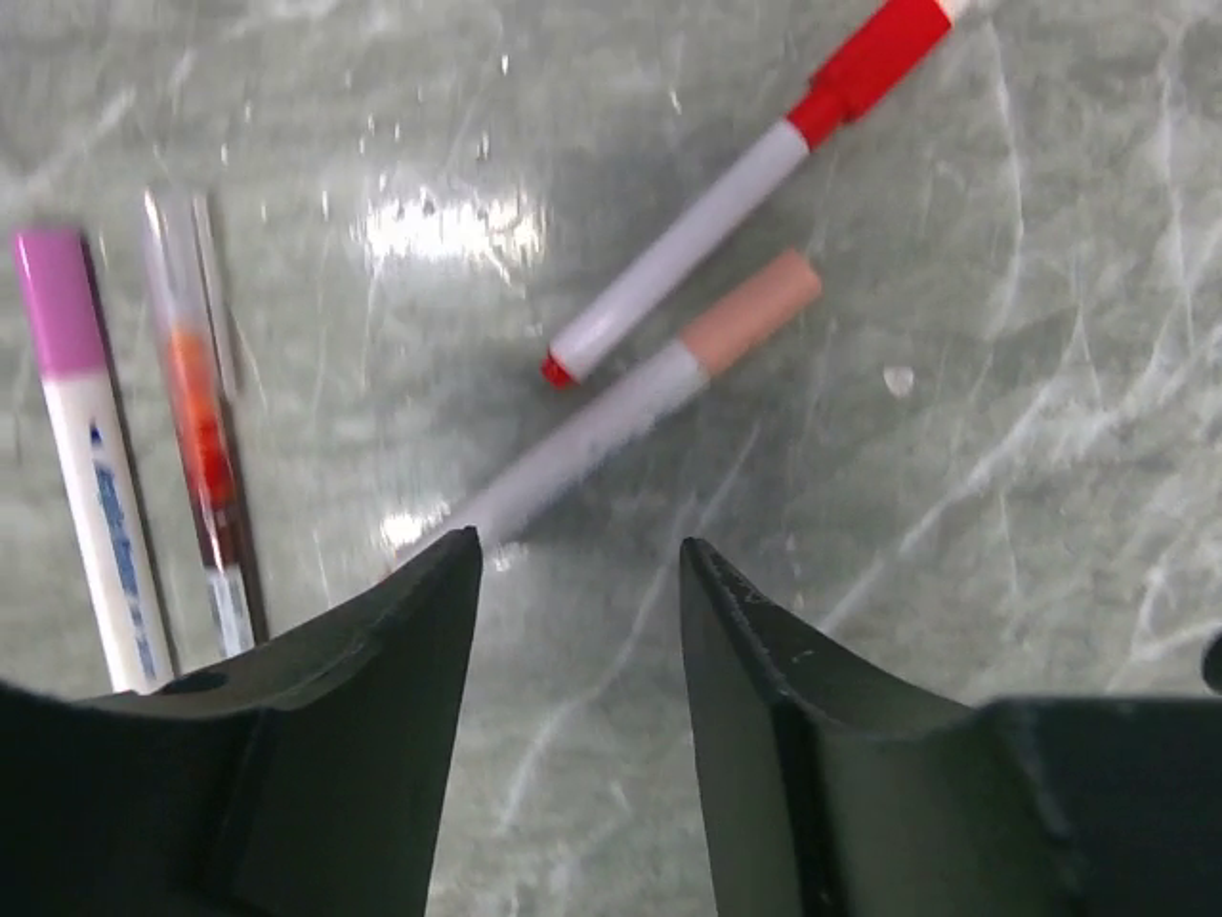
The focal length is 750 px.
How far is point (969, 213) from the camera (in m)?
0.16
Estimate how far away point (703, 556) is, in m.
0.13
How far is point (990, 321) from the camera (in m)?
0.17
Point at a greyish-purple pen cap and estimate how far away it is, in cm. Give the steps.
Position in the image: (48, 253)
Endpoints: (44, 227), (74, 373)
Span in the image = sqrt((74 - 44)**2 + (373 - 227)**2) = 149 px
Actual span ~ 3.1 cm
Distance from the camera = focal length * actual span / span in the image = 750 * 3.1 / 149 = 15.6 cm
